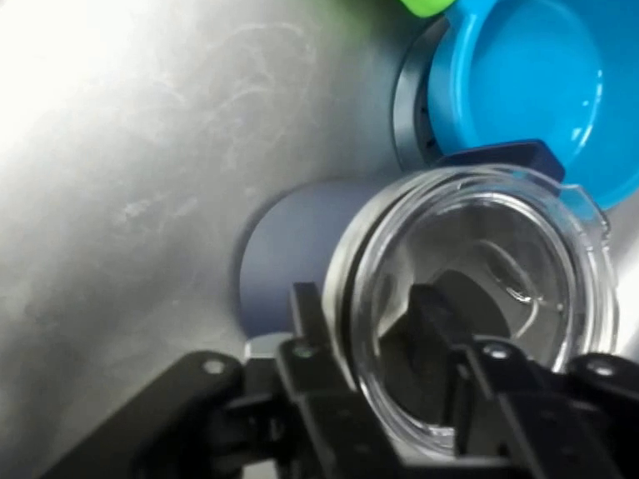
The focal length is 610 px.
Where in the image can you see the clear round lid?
(502,241)

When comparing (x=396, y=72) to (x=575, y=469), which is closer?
(x=575, y=469)

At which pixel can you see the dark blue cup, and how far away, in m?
[289, 257], 0.231 m

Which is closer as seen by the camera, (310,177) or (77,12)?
(77,12)

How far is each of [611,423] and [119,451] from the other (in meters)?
0.09

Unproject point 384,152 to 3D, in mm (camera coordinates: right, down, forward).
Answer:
(30, -41, 292)

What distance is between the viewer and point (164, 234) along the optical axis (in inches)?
10.05

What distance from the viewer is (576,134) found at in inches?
12.95

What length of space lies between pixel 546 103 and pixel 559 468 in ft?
0.87

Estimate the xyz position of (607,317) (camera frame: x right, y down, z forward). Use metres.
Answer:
(0.090, 0.025, 0.202)

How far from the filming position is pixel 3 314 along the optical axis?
233 millimetres

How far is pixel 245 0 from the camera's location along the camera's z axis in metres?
0.26

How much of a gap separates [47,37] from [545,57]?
23.4cm

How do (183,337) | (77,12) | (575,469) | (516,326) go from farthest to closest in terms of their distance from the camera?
(183,337)
(77,12)
(516,326)
(575,469)

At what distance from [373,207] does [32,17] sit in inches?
5.86

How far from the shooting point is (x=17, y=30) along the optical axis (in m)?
0.22

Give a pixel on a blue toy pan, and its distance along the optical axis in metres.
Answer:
[548,73], 0.320 metres

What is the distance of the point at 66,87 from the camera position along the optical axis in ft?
0.76

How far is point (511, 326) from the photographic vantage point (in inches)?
8.02

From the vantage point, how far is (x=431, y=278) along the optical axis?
0.641 feet
